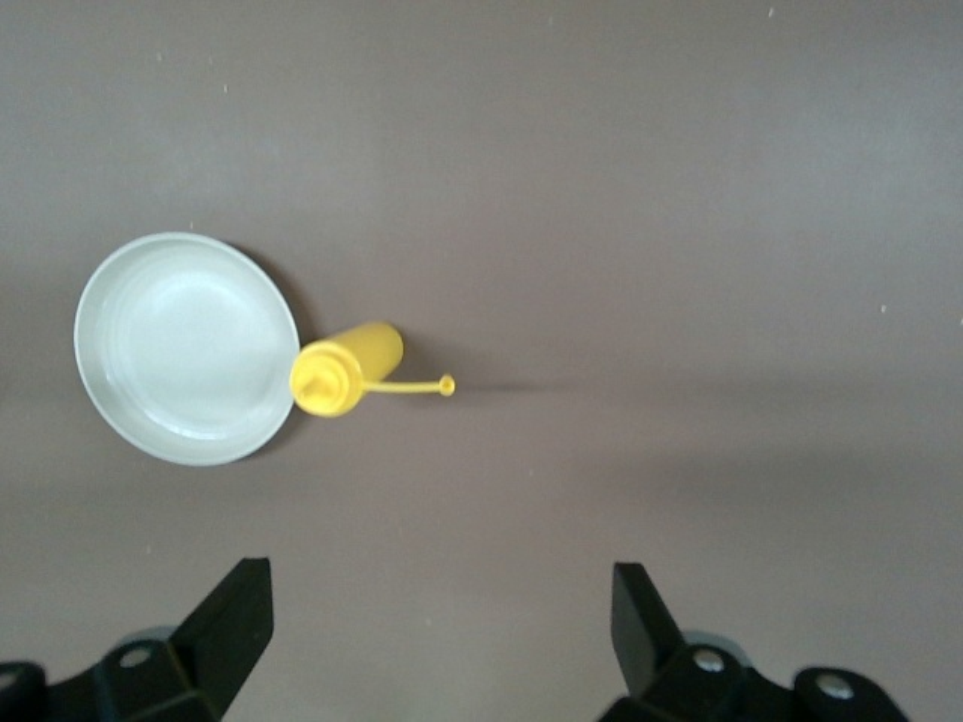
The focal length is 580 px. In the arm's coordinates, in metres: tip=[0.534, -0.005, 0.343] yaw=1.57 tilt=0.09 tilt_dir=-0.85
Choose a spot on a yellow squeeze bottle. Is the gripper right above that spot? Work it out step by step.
Yellow squeeze bottle: pixel (336, 369)
Spot straight below the gripper: (494, 364)
Gap right in the image ≈ -0.095 m
Gap up in the image ≈ 0.022 m
Image right, in the arm's axes = (cos(yaw), sin(yaw)) = (cos(1.57), sin(1.57)) = (0.001, 1.000)
Image up, in the arm's axes = (-sin(yaw), cos(yaw)) = (-1.000, 0.001)
Move = gap right × image right + gap up × image up = -0.095 × (0.001, 1.000) + 0.022 × (-1.000, 0.001) = (-0.022, -0.095) m
Goal = tip + move = (0.534, -0.005) + (-0.022, -0.095) = (0.512, -0.100) m
Distance to move = √((-0.022)² + (-0.095)²) = 0.098 m
Lined up (within 0.02 m)? 0.098 ≥ 0.02, so no
